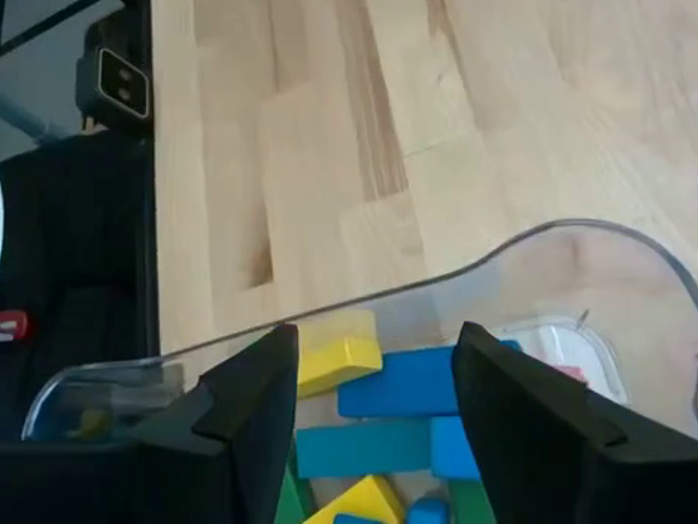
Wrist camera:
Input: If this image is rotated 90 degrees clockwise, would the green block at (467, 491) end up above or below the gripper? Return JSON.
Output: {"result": "below"}
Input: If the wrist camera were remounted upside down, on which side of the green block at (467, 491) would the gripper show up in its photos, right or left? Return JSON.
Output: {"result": "right"}
